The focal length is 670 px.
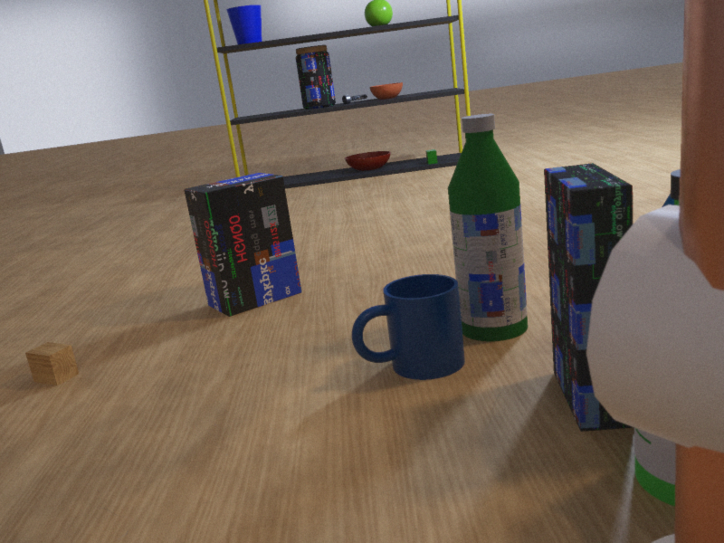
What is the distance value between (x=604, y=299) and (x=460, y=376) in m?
0.354

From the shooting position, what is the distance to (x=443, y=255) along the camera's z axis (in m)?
0.947

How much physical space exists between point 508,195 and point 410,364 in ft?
0.583

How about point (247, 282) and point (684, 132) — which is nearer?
point (684, 132)

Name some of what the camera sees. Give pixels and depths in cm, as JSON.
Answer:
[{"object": "mug", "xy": [417, 327], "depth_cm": 57.4}, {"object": "block", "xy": [52, 363], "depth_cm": 67.5}, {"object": "bottle", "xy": [487, 237], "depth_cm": 61.6}, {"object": "box", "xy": [576, 271], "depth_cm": 44.4}]

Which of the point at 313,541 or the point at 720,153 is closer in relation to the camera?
the point at 720,153

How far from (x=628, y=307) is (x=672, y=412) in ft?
0.127

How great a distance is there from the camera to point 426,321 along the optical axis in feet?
1.876

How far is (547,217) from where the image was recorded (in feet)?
1.712

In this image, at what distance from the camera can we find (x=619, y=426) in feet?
1.562

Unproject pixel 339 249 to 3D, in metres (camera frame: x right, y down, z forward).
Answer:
(-0.035, -0.035, 1.054)

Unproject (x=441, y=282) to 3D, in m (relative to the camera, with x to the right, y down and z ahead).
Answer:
(0.074, 0.011, 0.620)

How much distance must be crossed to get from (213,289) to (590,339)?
2.118 ft

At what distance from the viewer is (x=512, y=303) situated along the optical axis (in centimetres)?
63.9

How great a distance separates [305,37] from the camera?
1588 mm

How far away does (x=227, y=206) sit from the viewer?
2.587ft

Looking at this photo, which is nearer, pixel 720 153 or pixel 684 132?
pixel 720 153

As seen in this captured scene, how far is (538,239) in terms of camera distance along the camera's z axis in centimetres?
96.4
